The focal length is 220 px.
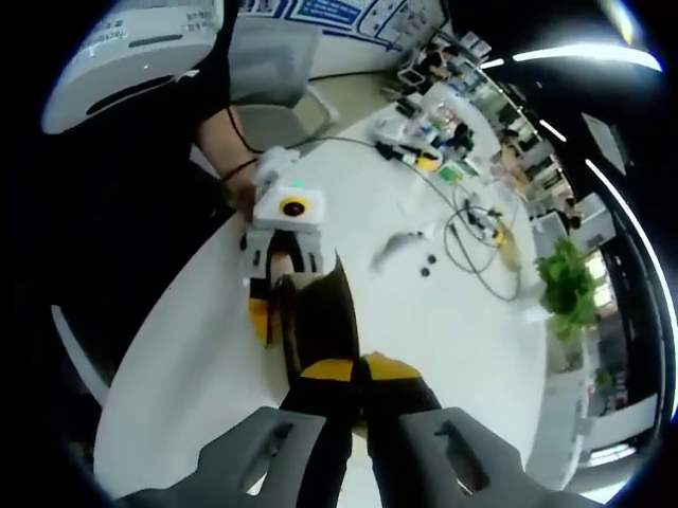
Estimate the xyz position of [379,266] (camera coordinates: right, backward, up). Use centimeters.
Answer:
(4.3, -40.8, -2.1)

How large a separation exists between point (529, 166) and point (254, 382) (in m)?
6.715

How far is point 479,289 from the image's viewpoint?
550 millimetres

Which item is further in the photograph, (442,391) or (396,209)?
(396,209)

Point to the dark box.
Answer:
[316, 318]

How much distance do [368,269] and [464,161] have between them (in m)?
0.486

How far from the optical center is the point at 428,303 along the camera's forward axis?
0.432 meters

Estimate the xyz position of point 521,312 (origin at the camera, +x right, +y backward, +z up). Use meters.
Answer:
(0.615, -0.648, -0.216)

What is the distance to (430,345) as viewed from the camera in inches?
15.40

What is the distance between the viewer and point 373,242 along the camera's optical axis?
1.398 ft

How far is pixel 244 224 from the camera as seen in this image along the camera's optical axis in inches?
12.34

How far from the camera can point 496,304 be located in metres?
0.573

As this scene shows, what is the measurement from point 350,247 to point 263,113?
1.023m

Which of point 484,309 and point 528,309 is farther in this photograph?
point 528,309

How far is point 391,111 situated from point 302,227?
804 mm

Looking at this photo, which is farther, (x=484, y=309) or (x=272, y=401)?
(x=484, y=309)

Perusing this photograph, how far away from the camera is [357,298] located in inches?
14.11

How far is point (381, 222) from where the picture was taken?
1.510 feet
